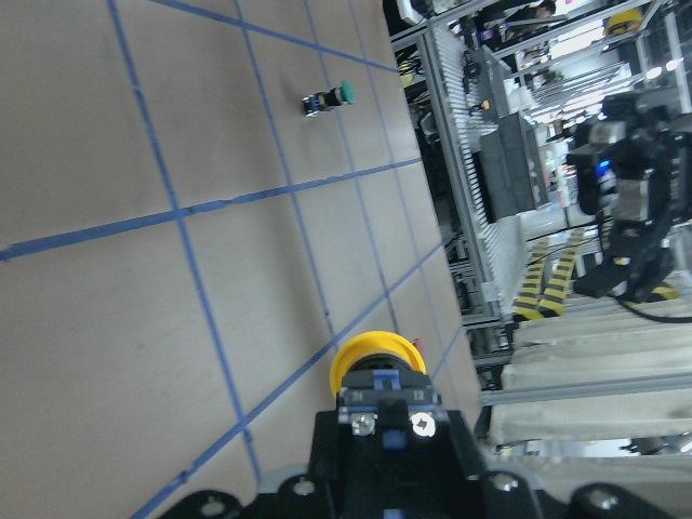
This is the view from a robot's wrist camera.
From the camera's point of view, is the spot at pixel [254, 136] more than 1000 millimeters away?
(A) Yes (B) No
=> B
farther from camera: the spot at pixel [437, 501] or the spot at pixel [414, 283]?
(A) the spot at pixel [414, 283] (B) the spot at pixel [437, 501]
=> A
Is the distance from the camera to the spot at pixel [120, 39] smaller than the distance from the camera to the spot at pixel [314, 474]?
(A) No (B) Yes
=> A
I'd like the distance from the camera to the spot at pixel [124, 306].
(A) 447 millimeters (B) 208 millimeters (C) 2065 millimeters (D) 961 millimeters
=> A
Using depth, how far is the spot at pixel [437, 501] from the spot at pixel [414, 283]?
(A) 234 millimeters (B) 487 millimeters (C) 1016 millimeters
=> C
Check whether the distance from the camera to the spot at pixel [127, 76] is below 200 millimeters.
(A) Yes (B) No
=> B
